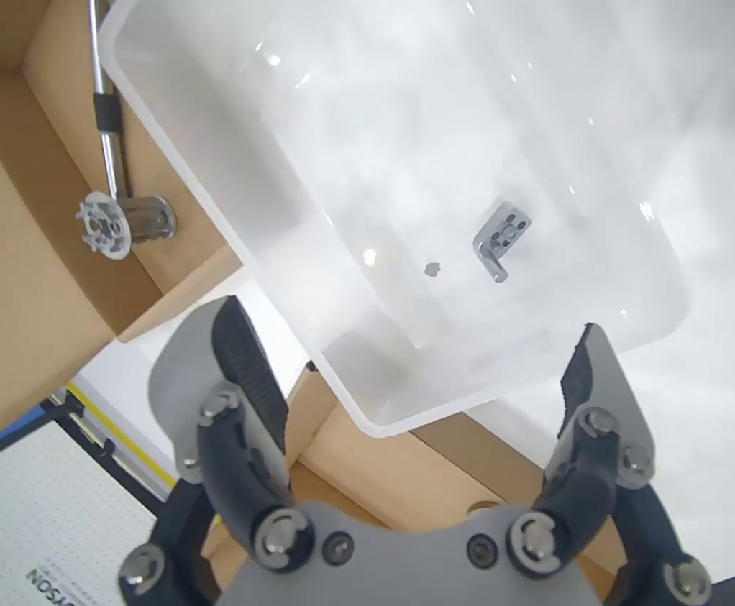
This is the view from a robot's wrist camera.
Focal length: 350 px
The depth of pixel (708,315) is 0.21 metres.
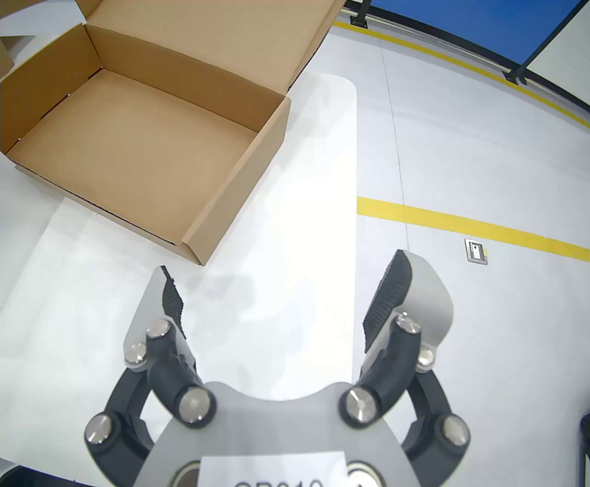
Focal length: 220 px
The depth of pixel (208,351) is 0.21 metres.
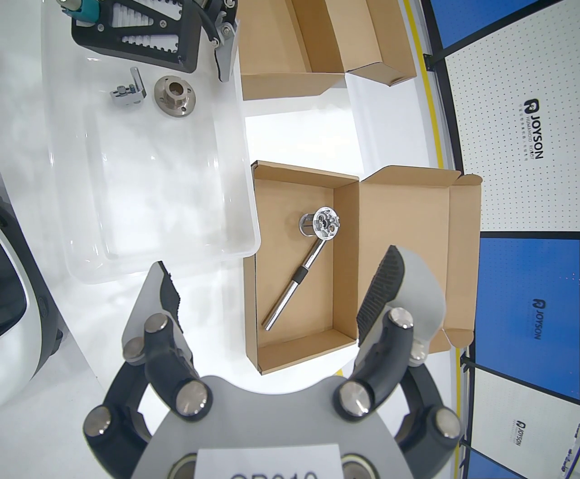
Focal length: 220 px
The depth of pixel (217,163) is 0.34 metres.
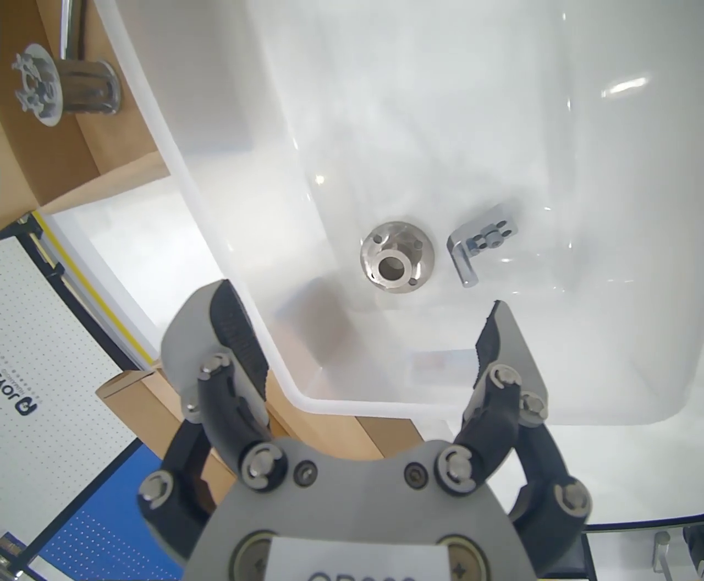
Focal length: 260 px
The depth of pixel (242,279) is 0.15 metres.
